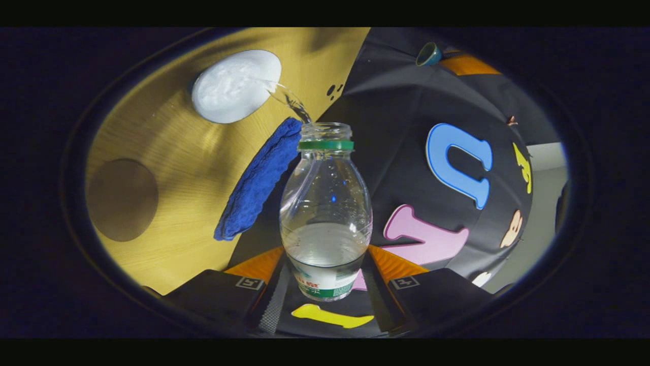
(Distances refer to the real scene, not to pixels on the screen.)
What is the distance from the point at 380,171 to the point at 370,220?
35.6cm

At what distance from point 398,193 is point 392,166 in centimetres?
9.3

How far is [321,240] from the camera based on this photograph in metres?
0.095

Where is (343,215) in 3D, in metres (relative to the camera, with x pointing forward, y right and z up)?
(0.093, 0.011, -0.014)

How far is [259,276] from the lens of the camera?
0.270ft

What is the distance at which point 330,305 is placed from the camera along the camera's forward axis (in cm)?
37.3

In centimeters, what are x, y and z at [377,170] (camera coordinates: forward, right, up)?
(42.8, 15.1, 8.4)

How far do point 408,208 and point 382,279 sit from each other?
0.347 metres

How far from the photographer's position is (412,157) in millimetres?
391

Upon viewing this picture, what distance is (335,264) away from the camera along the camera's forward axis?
98 millimetres

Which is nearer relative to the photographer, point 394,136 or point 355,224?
point 355,224

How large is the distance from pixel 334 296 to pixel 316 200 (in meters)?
0.115

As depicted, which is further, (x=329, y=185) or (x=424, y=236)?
(x=424, y=236)

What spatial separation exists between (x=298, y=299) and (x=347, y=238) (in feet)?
1.554

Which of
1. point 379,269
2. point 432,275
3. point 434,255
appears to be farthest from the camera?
point 434,255

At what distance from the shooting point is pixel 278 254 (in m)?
0.120

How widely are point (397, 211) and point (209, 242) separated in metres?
0.460

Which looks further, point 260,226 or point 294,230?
point 260,226

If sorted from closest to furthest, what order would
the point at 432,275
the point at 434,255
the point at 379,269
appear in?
the point at 432,275 < the point at 379,269 < the point at 434,255

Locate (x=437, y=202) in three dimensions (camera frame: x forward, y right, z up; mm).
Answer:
(357, 331, -22)

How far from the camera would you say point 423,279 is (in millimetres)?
64

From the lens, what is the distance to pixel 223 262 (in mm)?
327

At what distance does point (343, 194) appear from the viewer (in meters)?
0.093
